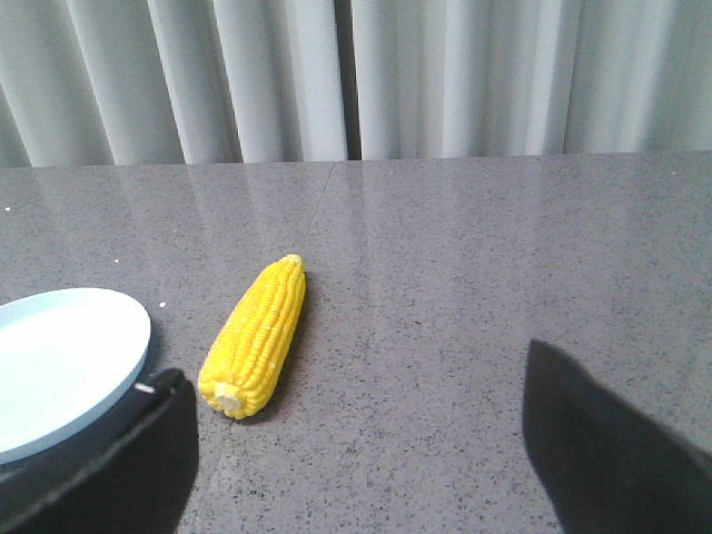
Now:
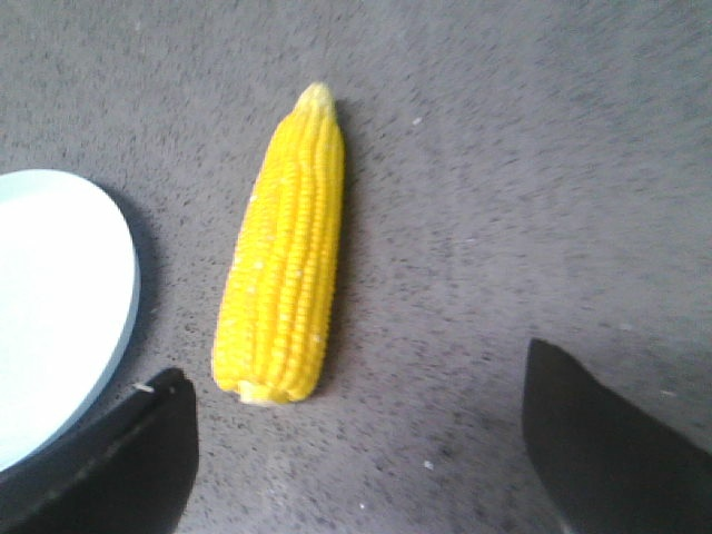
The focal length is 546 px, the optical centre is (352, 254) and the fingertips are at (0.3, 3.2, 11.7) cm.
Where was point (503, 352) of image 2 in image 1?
[396, 397]
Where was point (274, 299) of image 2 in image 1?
[251, 336]
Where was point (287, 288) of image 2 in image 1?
[260, 333]
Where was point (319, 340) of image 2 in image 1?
[275, 368]
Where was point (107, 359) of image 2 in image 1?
[112, 390]
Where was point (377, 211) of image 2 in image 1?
[323, 325]
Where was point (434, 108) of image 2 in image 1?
[366, 278]
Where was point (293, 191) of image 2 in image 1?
[272, 290]
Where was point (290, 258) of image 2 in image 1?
[265, 319]
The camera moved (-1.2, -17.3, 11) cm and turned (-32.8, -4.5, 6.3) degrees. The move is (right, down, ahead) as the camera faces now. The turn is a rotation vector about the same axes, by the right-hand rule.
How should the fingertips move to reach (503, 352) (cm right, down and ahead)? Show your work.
Same point in image 1: (396, 397)
Lens distortion: small
Corrected for the turn = (396, 397) rotated by (32.8, 4.5, -6.3) degrees = (440, 67)
Disparity in y = 67 − 352 = -285 px
Pixels from centre = 67 − 254 = -187 px
Depth = (focal length × move down − pixels from centre × move ahead) ÷ disparity = (546 × (-17.3) − (-187) × 11) ÷ (-285) = (-9445.8 − (-2057)) ÷ (-285) = -7388.8 ÷ (-285) = 25.9 cm
Right of the camera = (x − centre x) × depth ÷ focal length = (503 − 352) × 25.9 ÷ 546 = 7.2 cm
Down from the camera = (y − centre y) × depth ÷ focal length = (352 − 254) × 25.9 ÷ 546 = 4.6 cm
Offset = (right, down, depth) − fingertips = (7.2, 4.6, 25.9) − (0.3, 3.2, 11.7) = (6.9, 1.4, 14.2) cm
Between the fingers? no
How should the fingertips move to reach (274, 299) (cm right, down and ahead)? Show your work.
Same point in image 1: (251, 336)
Lens distortion: small
Corrected for the turn = (251, 336) rotated by (32.8, 4.5, -6.3) degrees = (282, 19)
Disparity in y = 19 − 299 = -280 px
Pixels from centre = 19 − 254 = -235 px
Depth = (focal length × move down − pixels from centre × move ahead) ÷ disparity = (546 × (-17.3) − (-235) × 11) ÷ (-280) = (-9445.8 − (-2585)) ÷ (-280) = -6860.8 ÷ (-280) = 24.5 cm
Right of the camera = (x − centre x) × depth ÷ focal length = (274 − 352) × 24.5 ÷ 546 = -3.5 cm
Down from the camera = (y − centre y) × depth ÷ focal length = (299 − 254) × 24.5 ÷ 546 = 2.0 cm
Offset = (right, down, depth) − fingertips = (-3.5, 2.0, 24.5) − (0.3, 3.2, 11.7) = (-3.8, -1.2, 12.8) cm
Between the fingers? no
